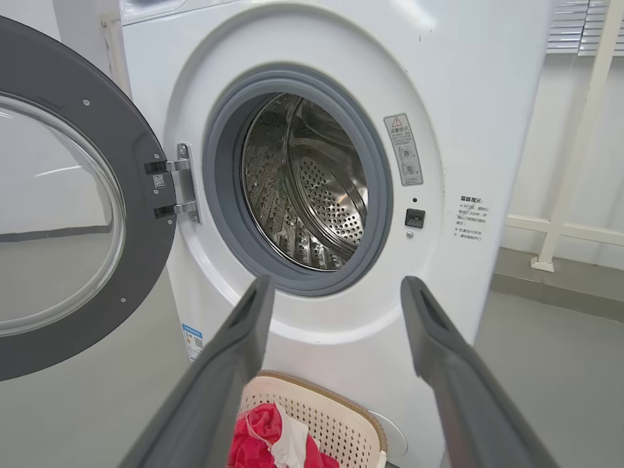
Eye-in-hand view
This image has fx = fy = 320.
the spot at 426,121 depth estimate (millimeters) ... 329
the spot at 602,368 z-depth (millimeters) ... 735
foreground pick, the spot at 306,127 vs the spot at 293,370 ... spot at 293,370
